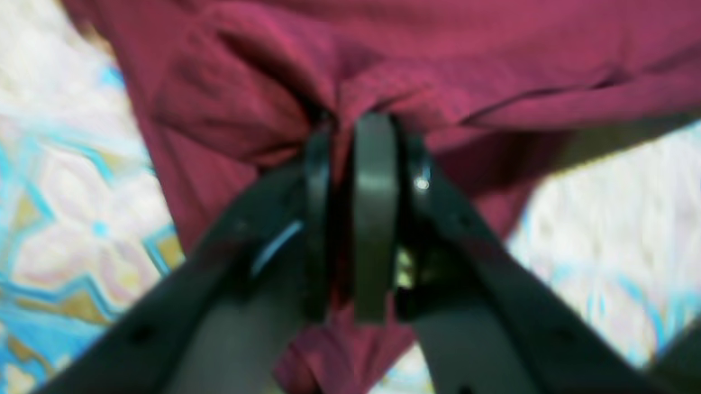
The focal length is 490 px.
[request] If I'm looking through this camera, how far away is the point at 661,297? Report lengths in cm.
[reply] Around 28.2 centimeters.
[request] please estimate depth for the point at 291,380
Report lengths in cm.
[reply] I'd estimate 24.2 centimeters.
[request] Report the depth difference of the point at 53,49 with respect to the point at 411,207. Report lengths in cm.
[reply] Around 15.3 centimeters, I think.
[request] How far away from the viewer does the point at 507,178 sit? Report lengths in cm.
[reply] Close to 27.3 centimeters.
